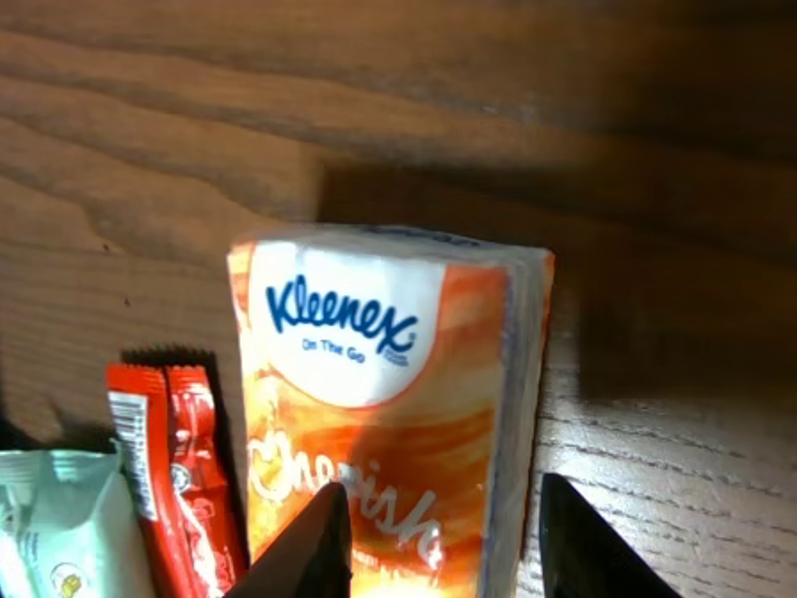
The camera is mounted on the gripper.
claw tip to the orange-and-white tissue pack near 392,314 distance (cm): 3.7
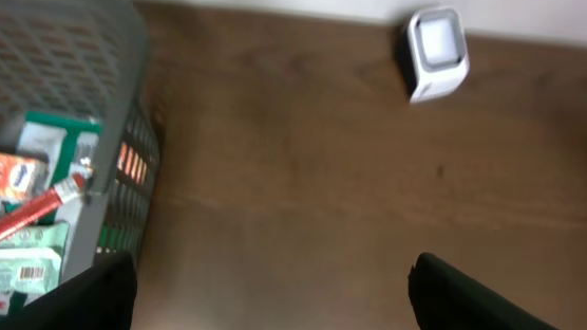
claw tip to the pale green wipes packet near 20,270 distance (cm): 45.0
